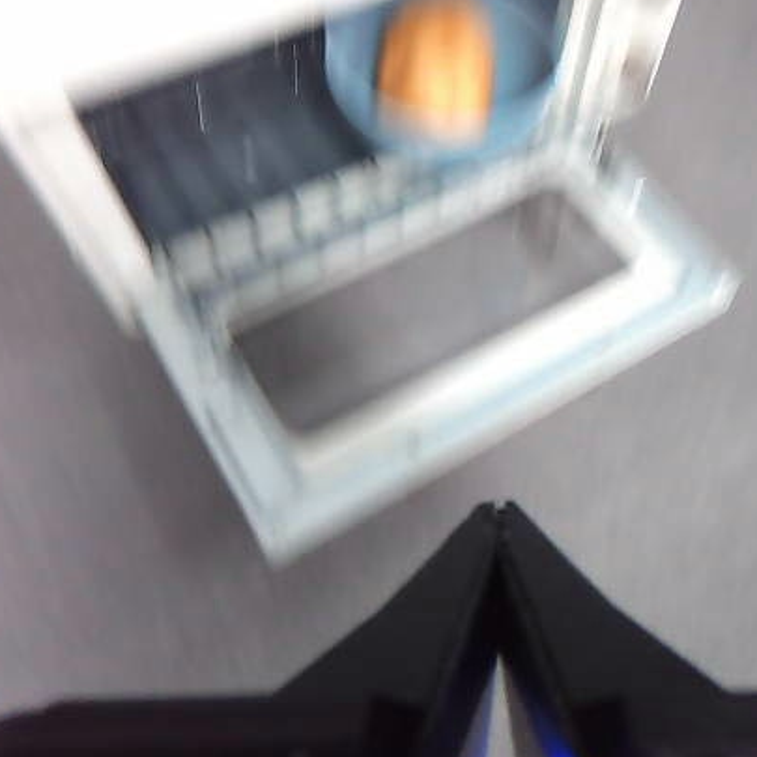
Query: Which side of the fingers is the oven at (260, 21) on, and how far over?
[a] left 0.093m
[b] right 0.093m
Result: a
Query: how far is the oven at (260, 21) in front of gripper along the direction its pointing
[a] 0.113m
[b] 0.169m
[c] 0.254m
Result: c
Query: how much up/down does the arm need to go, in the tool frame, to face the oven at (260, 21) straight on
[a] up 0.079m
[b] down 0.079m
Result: a
